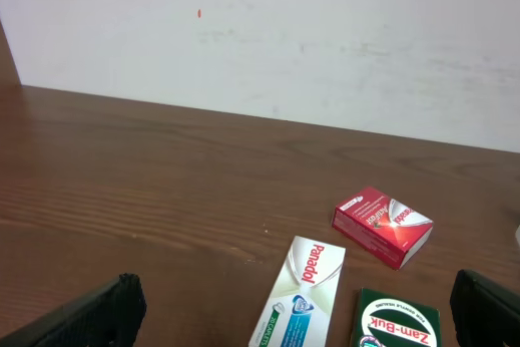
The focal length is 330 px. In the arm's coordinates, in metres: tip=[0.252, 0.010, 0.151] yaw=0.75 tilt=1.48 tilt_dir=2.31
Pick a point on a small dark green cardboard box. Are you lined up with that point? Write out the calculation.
Small dark green cardboard box: pixel (395, 322)
Going straight down, the gripper lands: below the image
Gap right in the image ≈ 0.102 m
Gap up in the image ≈ 0.090 m
Image right, in the arm's axes = (cos(yaw), sin(yaw)) = (cos(0.75), sin(0.75)) = (0.732, 0.682)
Image up, in the arm's axes = (-sin(yaw), cos(yaw)) = (-0.682, 0.732)
Move = gap right * image right + gap up * image up = 0.102 * (0.732, 0.682) + 0.090 * (-0.682, 0.732) = (0.013, 0.135) m
Target = tip + move = (0.252, 0.010) + (0.013, 0.135) = (0.265, 0.145) m
Length of the move = sqrt(0.013^2 + 0.135^2) = 0.136 m
Lined up (within 0.02 m)? 0.136 >= 0.02, so no
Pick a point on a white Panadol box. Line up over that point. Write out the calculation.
White Panadol box: pixel (291, 332)
Going straight down, the gripper lands: below the image
Gap right in the image ≈ 0.020 m
Gap up in the image ≈ 0.074 m
Image right, in the arm's axes = (cos(yaw), sin(yaw)) = (cos(0.75), sin(0.75)) = (0.732, 0.682)
Image up, in the arm's axes = (-sin(yaw), cos(yaw)) = (-0.682, 0.732)
Move = gap right * image right + gap up * image up = 0.020 * (0.732, 0.682) + 0.074 * (-0.682, 0.732) = (-0.036, 0.068) m
Target = tip + move = (0.252, 0.010) + (-0.036, 0.068) = (0.216, 0.078) m
Length of the move = sqrt((-0.036)^2 + 0.068^2) = 0.077 m
Lined up already (within 0.02 m)? 0.077 >= 0.02, so no
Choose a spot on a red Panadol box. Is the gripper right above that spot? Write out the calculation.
Red Panadol box: pixel (380, 223)
Going straight down, the gripper lands: below the image
Gap right in the image ≈ 0.113 m
Gap up in the image ≈ 0.201 m
Image right, in the arm's axes = (cos(yaw), sin(yaw)) = (cos(0.75), sin(0.75)) = (0.732, 0.682)
Image up, in the arm's axes = (-sin(yaw), cos(yaw)) = (-0.682, 0.732)
Move = gap right * image right + gap up * image up = 0.113 * (0.732, 0.682) + 0.201 * (-0.682, 0.732) = (-0.054, 0.224) m
Target = tip + move = (0.252, 0.010) + (-0.054, 0.224) = (0.198, 0.234) m
Length of the move = sqrt((-0.054)^2 + 0.224^2) = 0.230 m
Lined up (within 0.02 m)? 0.230 >= 0.02, so no
